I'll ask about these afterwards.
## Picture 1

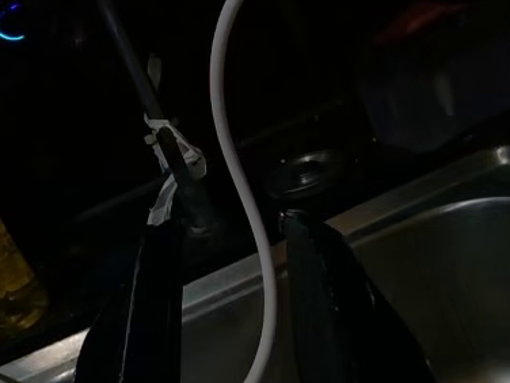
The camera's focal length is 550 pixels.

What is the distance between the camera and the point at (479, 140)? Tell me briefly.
Close to 47.9 centimeters.
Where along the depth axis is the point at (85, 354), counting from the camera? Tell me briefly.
It's about 7.3 centimeters away.
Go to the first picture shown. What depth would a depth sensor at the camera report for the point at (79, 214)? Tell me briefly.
Around 53.2 centimeters.
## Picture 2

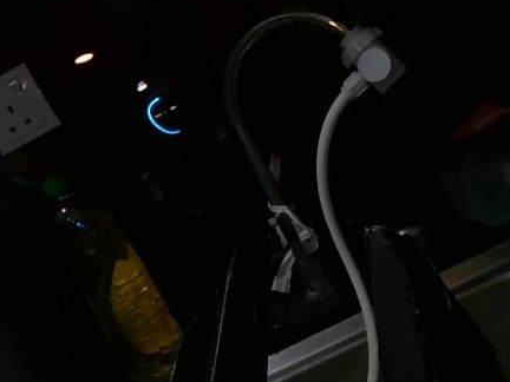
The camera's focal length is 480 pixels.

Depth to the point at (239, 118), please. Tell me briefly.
49.1 centimeters.
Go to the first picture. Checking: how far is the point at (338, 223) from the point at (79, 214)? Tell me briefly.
About 25.0 centimeters.
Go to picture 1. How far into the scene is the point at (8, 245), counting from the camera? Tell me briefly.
That's 45.6 centimeters.
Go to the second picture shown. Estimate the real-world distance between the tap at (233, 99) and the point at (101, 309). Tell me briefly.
Best guess: 27.5 centimeters.
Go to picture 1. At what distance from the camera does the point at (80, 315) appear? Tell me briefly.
I'd say 45.9 centimeters.
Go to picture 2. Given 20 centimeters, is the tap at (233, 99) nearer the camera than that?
no
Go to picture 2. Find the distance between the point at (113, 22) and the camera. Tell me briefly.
Estimated at 53.5 centimeters.
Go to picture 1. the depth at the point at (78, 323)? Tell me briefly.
It's roughly 45.4 centimeters from the lens.
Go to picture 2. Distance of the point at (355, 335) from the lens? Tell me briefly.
47.6 centimeters.
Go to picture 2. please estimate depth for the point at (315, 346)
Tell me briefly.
The point at (315, 346) sits about 48.3 centimeters away.
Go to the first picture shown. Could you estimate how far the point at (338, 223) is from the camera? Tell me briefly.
Approximately 46.4 centimeters.
